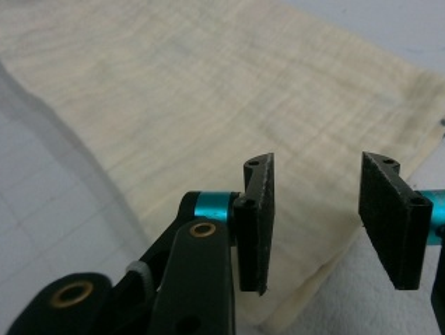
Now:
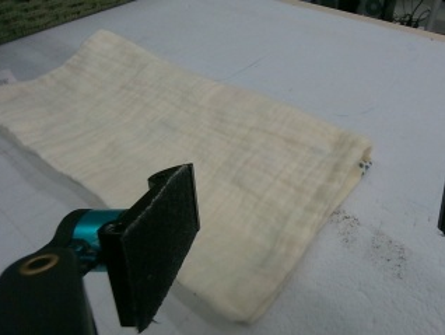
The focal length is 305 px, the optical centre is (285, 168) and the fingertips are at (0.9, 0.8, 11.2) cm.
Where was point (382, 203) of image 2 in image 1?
out of view
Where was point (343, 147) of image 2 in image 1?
[423, 95]
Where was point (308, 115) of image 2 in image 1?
[374, 47]
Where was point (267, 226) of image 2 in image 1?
[303, 193]
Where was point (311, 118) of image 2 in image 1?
[376, 51]
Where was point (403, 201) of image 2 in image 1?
out of view
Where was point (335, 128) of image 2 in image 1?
[410, 67]
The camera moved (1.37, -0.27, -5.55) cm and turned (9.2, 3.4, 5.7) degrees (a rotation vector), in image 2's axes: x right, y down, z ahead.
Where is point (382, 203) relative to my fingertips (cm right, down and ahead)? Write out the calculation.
Match in image 1: out of view, so can't triangulate
Estimated depth ~ 19.1 cm
Right of the camera = (x - centre x) * depth / focal length = (382 - 285) * 19.1 / 305 = 6.1 cm
Down from the camera = (y - centre y) * depth / focal length = (203 - 168) * 19.1 / 305 = 2.2 cm
From the fingertips = (right, down, depth) - fingertips = (6.1, 2.2, 19.1) - (0.9, 0.8, 11.2) = (5.2, 1.4, 7.9) cm
Is that point where the fingertips would close? no
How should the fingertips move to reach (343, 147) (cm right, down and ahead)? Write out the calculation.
Match in image 1: (423, 95)
Lens distortion: small
With the camera's turn undone = (423, 95) rotated by (-9.2, -3.4, -5.7) degrees = (393, 135)
Shift in x = 393 - 343 = 50 px
Pixels from centre = 393 - 285 = 108 px
Depth = (focal length * move right - pixels from centre * move ahead) / shift = (305 * 1.37 - 108 * (-5.55)) / 50 = (417.85 - (-599.4)) / 50 = 1017.25 / 50 = 20.3 cm
Right of the camera = (x - centre x) * depth / focal length = (343 - 285) * 20.3 / 305 = 3.9 cm
Down from the camera = (y - centre y) * depth / focal length = (147 - 168) * 20.3 / 305 = -1.4 cm
From the fingertips = (right, down, depth) - fingertips = (3.9, -1.4, 20.3) - (0.9, 0.8, 11.2) = (3.0, -2.2, 9.1) cm
Is that point where the fingertips would close? no
